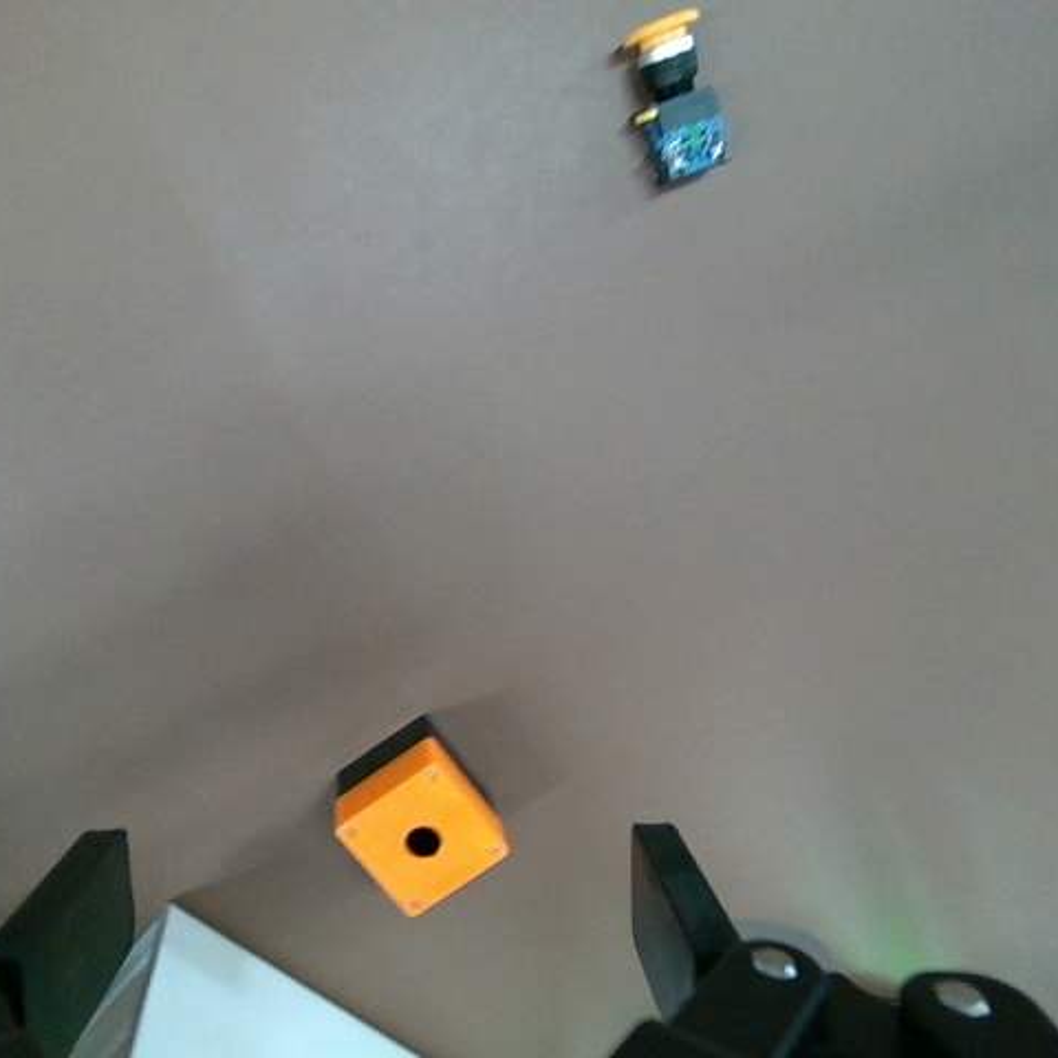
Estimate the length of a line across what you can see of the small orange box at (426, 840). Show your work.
Actual size: about 8.5 cm
Endpoints: (375, 767), (459, 886)
Size in pixels = sqrt((459 - 375)^2 + (886 - 767)^2) = 146 px
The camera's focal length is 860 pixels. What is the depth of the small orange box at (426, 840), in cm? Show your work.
Depth = focal length * actual size / size in pixels = 860 * 8.5 / 146 = 50.1 cm
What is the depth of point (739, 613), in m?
0.545
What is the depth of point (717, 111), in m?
0.440
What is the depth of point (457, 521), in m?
0.511
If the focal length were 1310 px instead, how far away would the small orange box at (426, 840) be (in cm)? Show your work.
Depth = focal length * actual size / size in pixels = 1310 * 8.5 / 146 = 76.3 cm
